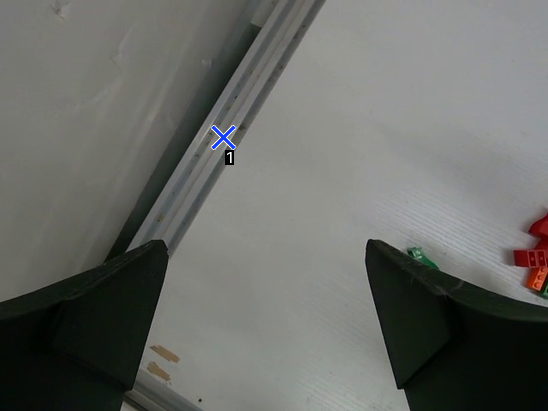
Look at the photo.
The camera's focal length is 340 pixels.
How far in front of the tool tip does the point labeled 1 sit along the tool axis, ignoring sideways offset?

The point labeled 1 is 21.7 cm ahead.

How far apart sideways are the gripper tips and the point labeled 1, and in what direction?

Roughly 5.3 cm left for the point labeled 1.

